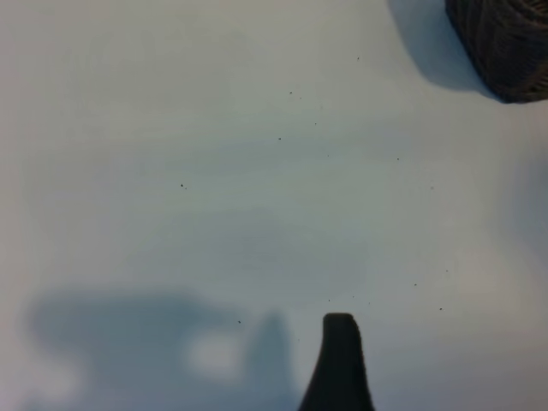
I'm wondering how far the surface at (x=205, y=159) is from the basket seen at (x=505, y=42). I need it in centimetres.
20.1
What's the length of the vector from the surface at (x=47, y=81) to the surface at (x=363, y=205) in centimetres?
23.7
Kindly provide the distance between the surface at (x=44, y=283) and the surface at (x=98, y=50). I need it in centimetres.
17.5
Is it the case that the surface at (x=67, y=27) is closer to the camera than the surface at (x=205, y=159)?
no
Estimate the real-world distance between the surface at (x=176, y=159) and the surface at (x=67, y=27). I need it in centimetres.
14.8
camera to the surface at (x=363, y=205) distance pls
I need it in centimetres.
27.7
Which is nearer to the camera, would you say: the basket seen at (x=505, y=42) or the surface at (x=98, y=50)?
basket seen at (x=505, y=42)
